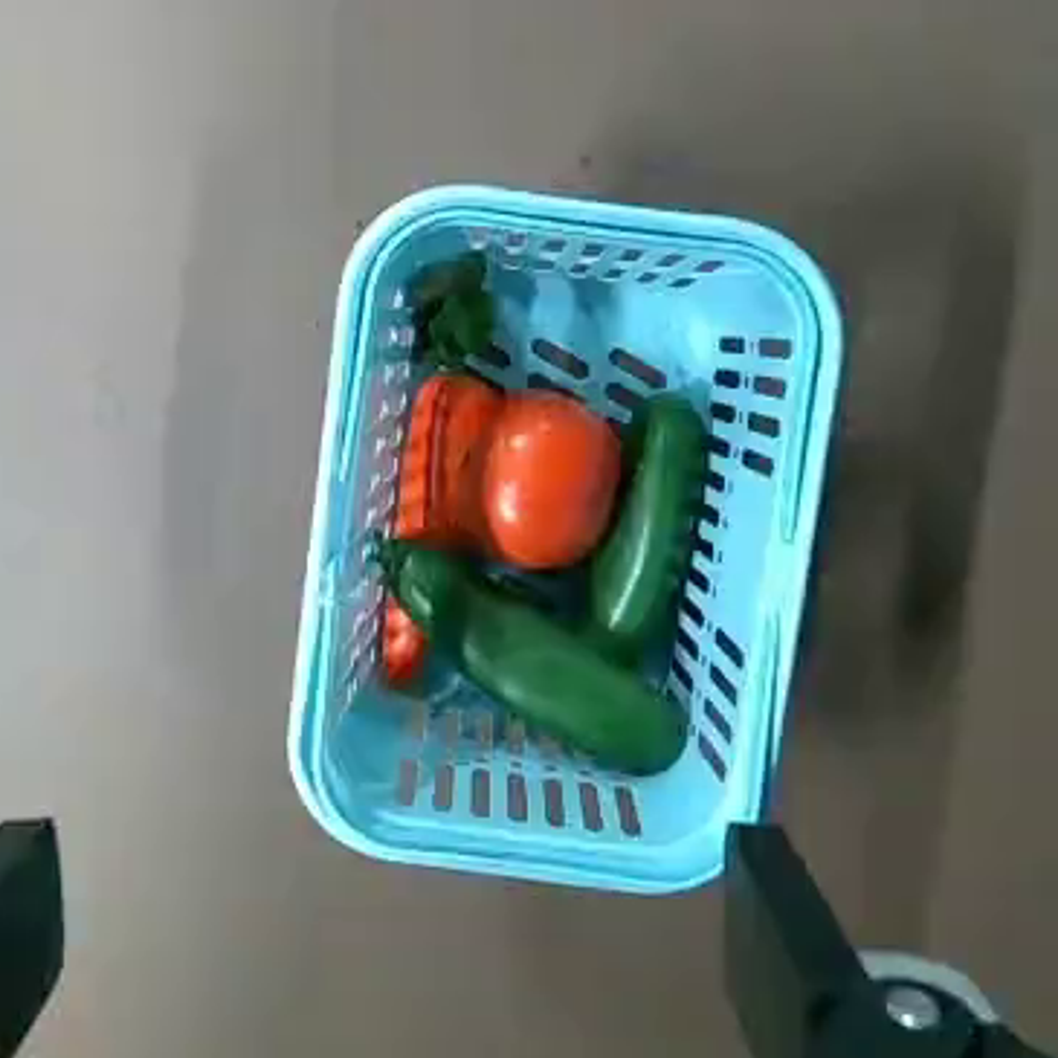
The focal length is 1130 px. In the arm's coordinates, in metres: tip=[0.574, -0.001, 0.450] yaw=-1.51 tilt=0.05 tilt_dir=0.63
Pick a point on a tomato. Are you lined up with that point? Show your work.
Tomato: at (546, 479)
Spot straight below the gripper: (469, 489)
Error right in the picture ≈ 0.037 m
Error up in the picture ≈ 0.008 m
Picture right, in the arm's axes = (cos(yaw), sin(yaw)) = (cos(-1.51), sin(-1.51)) = (0.061, -0.998)
Picture up, in the arm's axes = (-sin(yaw), cos(yaw)) = (0.998, 0.061)
Move = error right * picture right + error up * picture up = 0.037 * (0.061, -0.998) + 0.008 * (0.998, 0.061) = (0.010, -0.036) m
New position = tip + move = (0.574, -0.001) + (0.010, -0.036) = (0.584, -0.037) m
Length of the move = sqrt(0.010^2 + (-0.036)^2) = 0.037 m
Lined up (within 0.02 m)? 0.037 >= 0.02, so no
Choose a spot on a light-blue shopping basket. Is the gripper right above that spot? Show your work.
Light-blue shopping basket: at (589, 218)
Spot straight below the gripper: (469, 489)
Error right in the picture ≈ 0.050 m
Error up in the picture ≈ 0.119 m
Picture right, in the arm's axes = (cos(yaw), sin(yaw)) = (cos(-1.51), sin(-1.51)) = (0.061, -0.998)
Picture up, in the arm's axes = (-sin(yaw), cos(yaw)) = (0.998, 0.061)
Move = error right * picture right + error up * picture up = 0.050 * (0.061, -0.998) + 0.119 * (0.998, 0.061) = (0.122, -0.043) m
New position = tip + move = (0.574, -0.001) + (0.122, -0.043) = (0.696, -0.044) m
Length of the move = sqrt(0.122^2 + (-0.043)^2) = 0.129 m
Lined up (within 0.02 m)? 0.129 >= 0.02, so no
